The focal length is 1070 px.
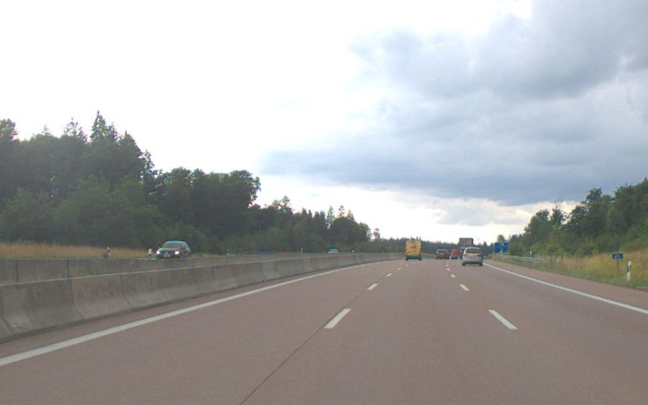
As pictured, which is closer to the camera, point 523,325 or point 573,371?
point 573,371

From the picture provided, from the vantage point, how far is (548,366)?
1343 cm

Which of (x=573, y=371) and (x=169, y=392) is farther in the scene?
(x=573, y=371)

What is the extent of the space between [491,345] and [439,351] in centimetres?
132

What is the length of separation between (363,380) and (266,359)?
2584mm

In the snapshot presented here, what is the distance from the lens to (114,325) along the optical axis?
20.0 metres

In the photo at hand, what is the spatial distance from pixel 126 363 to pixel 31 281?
8394mm

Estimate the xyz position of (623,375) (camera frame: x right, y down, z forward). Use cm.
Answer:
(361, 198, 1250)

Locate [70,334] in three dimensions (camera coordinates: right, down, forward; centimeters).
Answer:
(-415, 208, 1797)

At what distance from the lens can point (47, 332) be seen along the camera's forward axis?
723 inches

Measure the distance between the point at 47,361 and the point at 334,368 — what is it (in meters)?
3.68

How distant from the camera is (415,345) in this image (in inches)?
639

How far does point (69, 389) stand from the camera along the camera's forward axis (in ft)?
37.0

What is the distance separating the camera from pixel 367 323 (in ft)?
68.6

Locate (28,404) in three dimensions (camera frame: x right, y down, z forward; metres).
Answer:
(-2.79, 1.83, 10.37)

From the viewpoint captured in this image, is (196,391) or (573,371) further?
(573,371)

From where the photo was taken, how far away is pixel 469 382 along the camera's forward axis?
11.8m

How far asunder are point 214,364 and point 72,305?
7.24 m

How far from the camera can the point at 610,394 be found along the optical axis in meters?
10.9

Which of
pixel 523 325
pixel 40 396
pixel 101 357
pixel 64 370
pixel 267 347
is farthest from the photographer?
pixel 523 325

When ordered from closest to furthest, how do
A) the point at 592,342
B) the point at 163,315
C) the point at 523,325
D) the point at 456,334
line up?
the point at 592,342 → the point at 456,334 → the point at 523,325 → the point at 163,315

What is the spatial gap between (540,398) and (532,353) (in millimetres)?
4567

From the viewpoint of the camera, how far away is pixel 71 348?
15.8m
